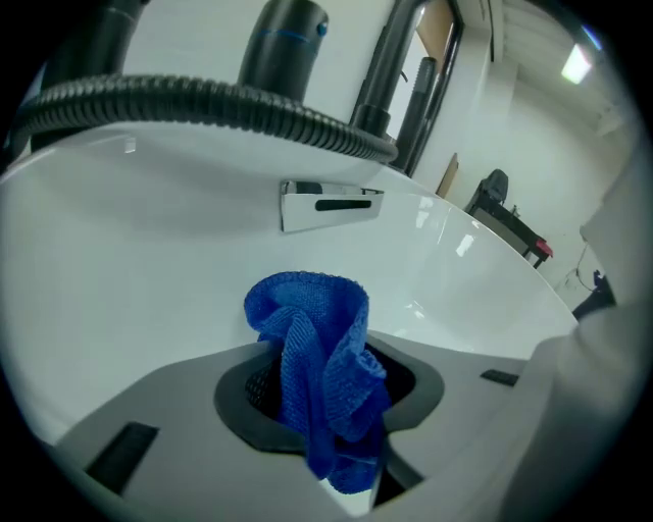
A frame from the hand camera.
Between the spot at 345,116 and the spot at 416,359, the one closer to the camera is the spot at 416,359.
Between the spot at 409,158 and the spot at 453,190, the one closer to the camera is the spot at 409,158.
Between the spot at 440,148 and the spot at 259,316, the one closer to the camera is the spot at 259,316.
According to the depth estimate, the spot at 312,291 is 9.1 centimetres from the camera.
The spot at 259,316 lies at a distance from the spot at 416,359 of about 9.6 centimetres.
